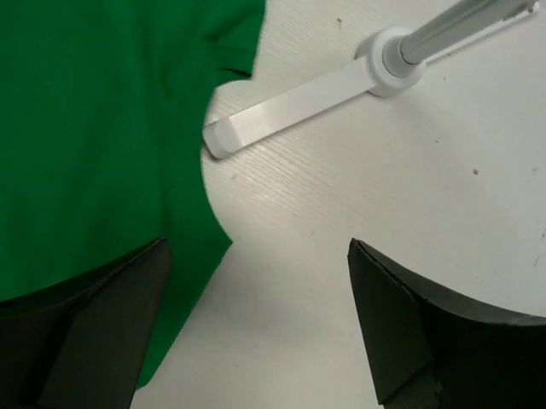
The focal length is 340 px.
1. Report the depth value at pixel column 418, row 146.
Approx. 0.34m
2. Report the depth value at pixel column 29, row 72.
Approx. 0.25m
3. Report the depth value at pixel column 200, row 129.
Approx. 0.28m
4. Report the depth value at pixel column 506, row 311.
Approx. 0.08m
